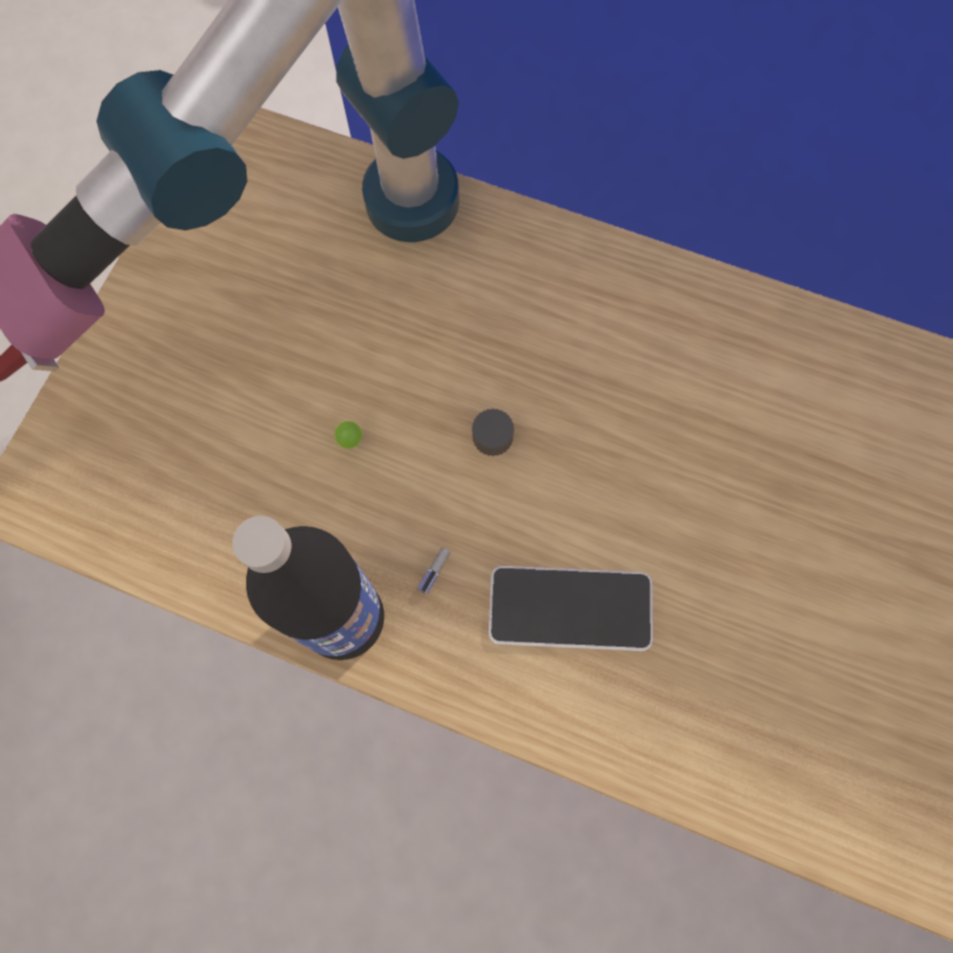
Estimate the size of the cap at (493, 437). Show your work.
Real size ≈ 4.4 cm
Edge pixels: (493, 409), (493, 456)
Size in pixels = 456 − 409 = 47 px
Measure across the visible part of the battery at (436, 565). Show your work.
Real size ≈ 4.5 cm
Edge pixels: (422, 591), (446, 548)
Size in pixels = √((446 − 422)² + (591 − 548)²) = 49 px
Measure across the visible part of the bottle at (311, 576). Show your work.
Real size ≈ 7.3 cm
Edge pixels: (280, 631), (334, 537)
Size in pixels = √((334 − 280)² + (631 − 537)²) = 108 px
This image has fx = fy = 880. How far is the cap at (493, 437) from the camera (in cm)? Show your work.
Distance = focal length × real size ÷ size in pixels = 880 × 4.4 ÷ 47 = 82.4 cm
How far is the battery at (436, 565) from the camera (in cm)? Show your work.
Distance = focal length × real size ÷ size in pixels = 880 × 4.5 ÷ 49 = 80.8 cm
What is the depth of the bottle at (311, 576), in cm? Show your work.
Distance = focal length × real size ÷ size in pixels = 880 × 7.3 ÷ 108 = 59.5 cm
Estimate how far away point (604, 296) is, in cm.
88.2
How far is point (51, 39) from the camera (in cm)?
217.1
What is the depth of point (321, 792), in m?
1.637
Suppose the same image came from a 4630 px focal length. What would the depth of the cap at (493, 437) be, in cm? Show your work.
Distance = focal length × real size ÷ size in pixels = 4630 × 4.4 ÷ 47 = 433.4 cm
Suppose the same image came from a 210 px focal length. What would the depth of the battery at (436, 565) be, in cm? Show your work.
Distance = focal length × real size ÷ size in pixels = 210 × 4.5 ÷ 49 = 19.3 cm
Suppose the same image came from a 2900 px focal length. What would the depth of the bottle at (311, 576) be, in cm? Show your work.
Distance = focal length × real size ÷ size in pixels = 2900 × 7.3 ÷ 108 = 196.0 cm
